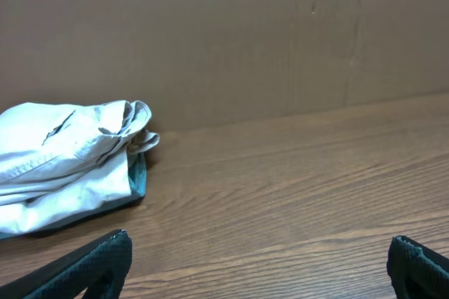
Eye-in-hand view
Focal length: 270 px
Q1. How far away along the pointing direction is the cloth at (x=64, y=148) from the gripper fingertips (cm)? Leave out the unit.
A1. 21.1

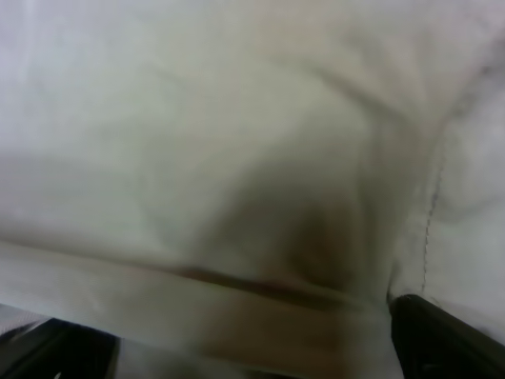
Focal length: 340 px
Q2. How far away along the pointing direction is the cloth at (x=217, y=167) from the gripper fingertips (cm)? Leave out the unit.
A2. 3.0

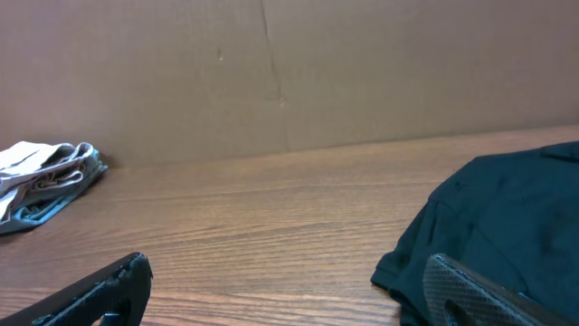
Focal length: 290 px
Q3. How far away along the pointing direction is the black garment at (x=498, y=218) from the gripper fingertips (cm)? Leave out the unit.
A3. 19.2

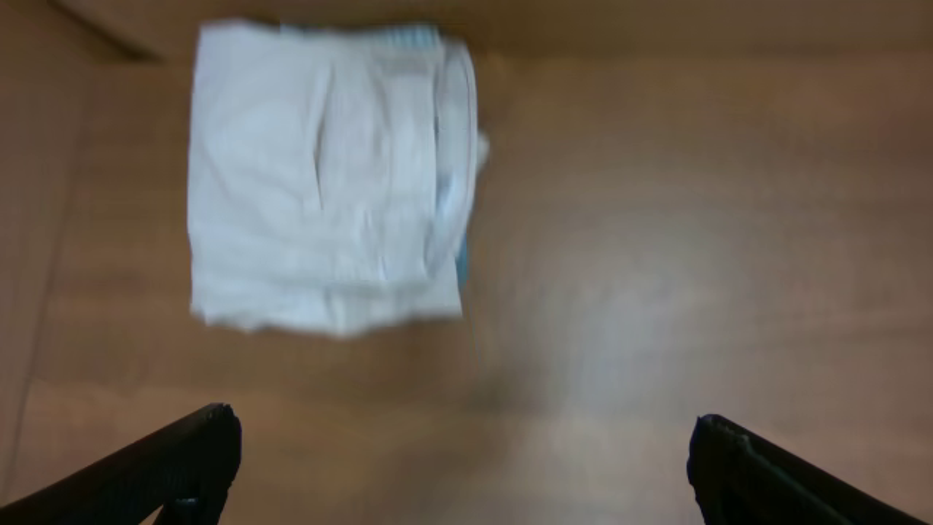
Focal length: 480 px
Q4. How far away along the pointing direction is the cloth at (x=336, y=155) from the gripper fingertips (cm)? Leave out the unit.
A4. 34.0

